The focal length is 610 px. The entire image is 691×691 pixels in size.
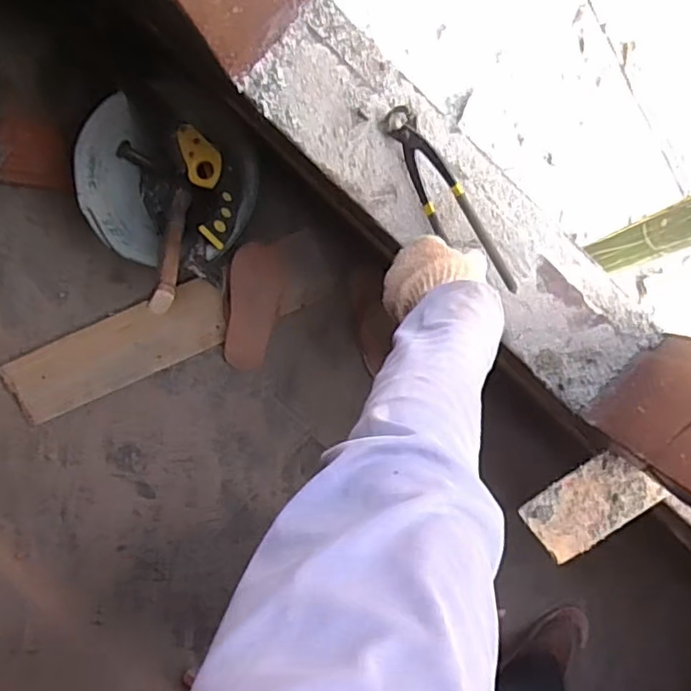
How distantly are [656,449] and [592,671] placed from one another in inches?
35.01

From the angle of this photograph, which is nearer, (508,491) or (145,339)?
(145,339)

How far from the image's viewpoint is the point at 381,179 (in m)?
0.640

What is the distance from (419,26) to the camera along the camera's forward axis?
1726 mm

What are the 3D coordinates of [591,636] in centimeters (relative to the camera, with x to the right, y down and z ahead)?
(46.7, 55.5, 115.3)

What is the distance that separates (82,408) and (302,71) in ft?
2.529

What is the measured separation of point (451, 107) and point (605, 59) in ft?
1.551

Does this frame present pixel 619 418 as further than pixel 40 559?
No

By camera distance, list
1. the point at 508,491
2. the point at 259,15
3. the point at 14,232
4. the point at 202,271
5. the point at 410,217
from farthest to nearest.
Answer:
the point at 508,491 → the point at 14,232 → the point at 202,271 → the point at 410,217 → the point at 259,15

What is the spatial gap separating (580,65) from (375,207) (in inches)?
57.56

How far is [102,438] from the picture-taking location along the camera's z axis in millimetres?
1116

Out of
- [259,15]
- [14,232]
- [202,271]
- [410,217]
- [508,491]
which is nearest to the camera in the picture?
[259,15]

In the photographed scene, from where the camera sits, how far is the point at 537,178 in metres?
1.791

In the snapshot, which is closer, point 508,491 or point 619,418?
point 619,418

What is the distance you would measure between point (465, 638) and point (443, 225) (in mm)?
484

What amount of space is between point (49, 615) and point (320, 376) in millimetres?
679

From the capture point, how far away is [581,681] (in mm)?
1129

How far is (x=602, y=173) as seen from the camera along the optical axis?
1795 millimetres

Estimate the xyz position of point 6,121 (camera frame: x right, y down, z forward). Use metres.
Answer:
(-0.548, -0.362, 0.992)

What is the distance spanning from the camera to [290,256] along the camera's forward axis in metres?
1.057

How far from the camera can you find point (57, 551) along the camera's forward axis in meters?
1.146

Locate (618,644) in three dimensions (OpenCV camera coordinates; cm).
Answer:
(52.3, 57.4, 116.1)

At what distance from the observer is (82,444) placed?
1.128m
